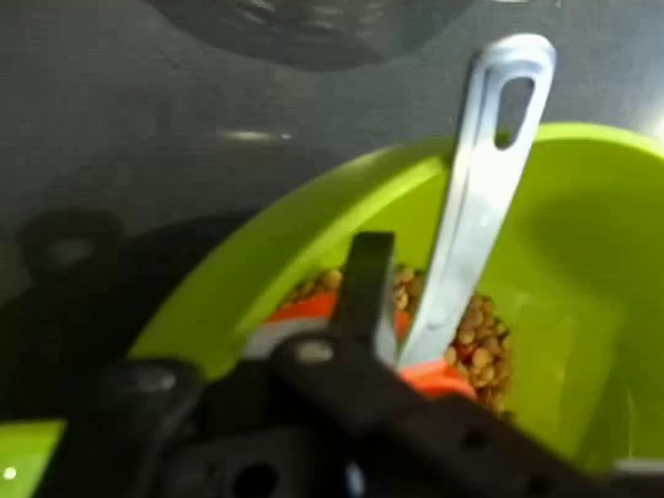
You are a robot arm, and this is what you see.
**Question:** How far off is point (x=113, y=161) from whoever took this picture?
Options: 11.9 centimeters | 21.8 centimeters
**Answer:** 21.8 centimeters

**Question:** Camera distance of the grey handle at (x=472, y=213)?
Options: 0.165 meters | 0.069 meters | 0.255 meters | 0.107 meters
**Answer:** 0.165 meters

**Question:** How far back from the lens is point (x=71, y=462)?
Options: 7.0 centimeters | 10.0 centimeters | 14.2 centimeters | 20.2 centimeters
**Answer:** 10.0 centimeters

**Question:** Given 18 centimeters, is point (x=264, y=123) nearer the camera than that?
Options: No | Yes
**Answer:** No

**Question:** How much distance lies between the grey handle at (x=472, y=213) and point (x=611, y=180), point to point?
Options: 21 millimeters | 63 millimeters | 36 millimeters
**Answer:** 63 millimeters

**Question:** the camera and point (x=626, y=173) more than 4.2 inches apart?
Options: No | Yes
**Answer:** Yes

